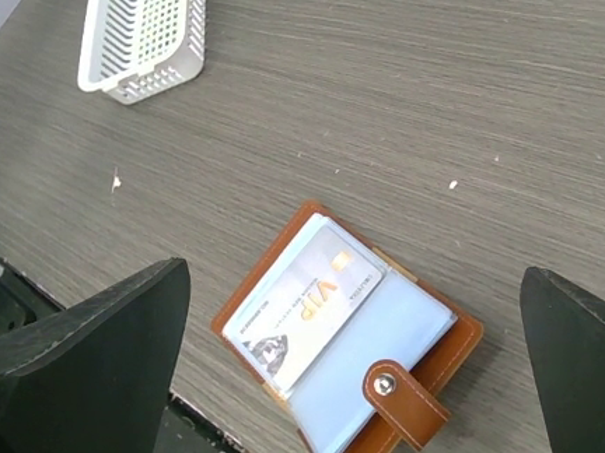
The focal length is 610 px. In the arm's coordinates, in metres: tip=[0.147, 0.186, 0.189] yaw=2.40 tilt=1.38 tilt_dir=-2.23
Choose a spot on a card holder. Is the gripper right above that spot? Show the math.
Card holder: at (399, 390)
Going straight down, the gripper lands at: (506, 401)
Error right in the picture ≈ -0.035 m
Error up in the picture ≈ -0.001 m
Picture right, in the arm's axes = (cos(yaw), sin(yaw)) = (cos(2.40), sin(2.40)) = (-0.737, 0.675)
Picture up, in the arm's axes = (-sin(yaw), cos(yaw)) = (-0.675, -0.737)
Move = error right * picture right + error up * picture up = -0.035 * (-0.737, 0.675) + (-0.001) * (-0.675, -0.737) = (0.026, -0.023) m
Goal = tip + move = (0.147, 0.186) + (0.026, -0.023) = (0.173, 0.163) m
Distance to move = sqrt(0.026^2 + (-0.023)^2) = 0.035 m
Lined up (within 0.02 m)? 0.035 >= 0.02, so no
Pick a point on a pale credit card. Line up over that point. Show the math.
Pale credit card: at (318, 292)
Going straight down, the gripper lands at: (506, 401)
Error right in the picture ≈ -0.099 m
Error up in the picture ≈ 0.067 m
Picture right, in the arm's axes = (cos(yaw), sin(yaw)) = (cos(2.40), sin(2.40)) = (-0.737, 0.675)
Picture up, in the arm's axes = (-sin(yaw), cos(yaw)) = (-0.675, -0.737)
Move = error right * picture right + error up * picture up = -0.099 * (-0.737, 0.675) + 0.067 * (-0.675, -0.737) = (0.028, -0.116) m
Goal = tip + move = (0.147, 0.186) + (0.028, -0.116) = (0.175, 0.070) m
Distance to move = sqrt(0.028^2 + (-0.116)^2) = 0.119 m
Lined up already (within 0.02 m)? 0.119 >= 0.02, so no
